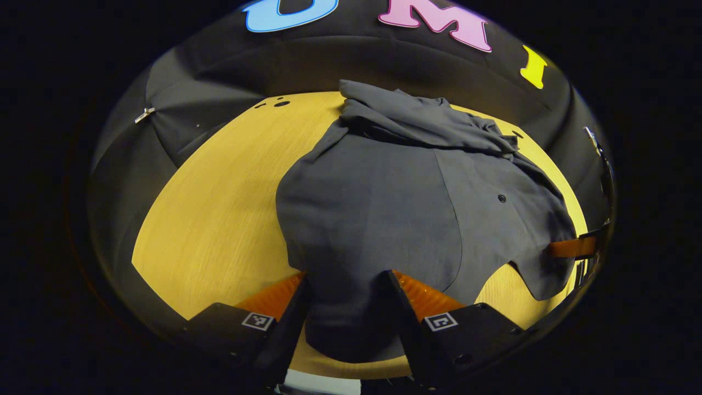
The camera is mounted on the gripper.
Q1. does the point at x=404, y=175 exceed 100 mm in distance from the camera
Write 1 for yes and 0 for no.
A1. 1

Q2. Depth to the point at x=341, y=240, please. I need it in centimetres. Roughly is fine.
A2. Close to 16 cm.

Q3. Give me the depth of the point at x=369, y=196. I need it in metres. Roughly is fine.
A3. Somewhere near 0.19 m.

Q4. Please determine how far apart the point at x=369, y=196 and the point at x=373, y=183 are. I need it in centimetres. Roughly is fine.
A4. It's about 2 cm.

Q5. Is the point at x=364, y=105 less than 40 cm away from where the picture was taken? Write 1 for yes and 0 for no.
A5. 1

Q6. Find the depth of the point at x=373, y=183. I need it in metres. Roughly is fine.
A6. Estimated at 0.21 m.

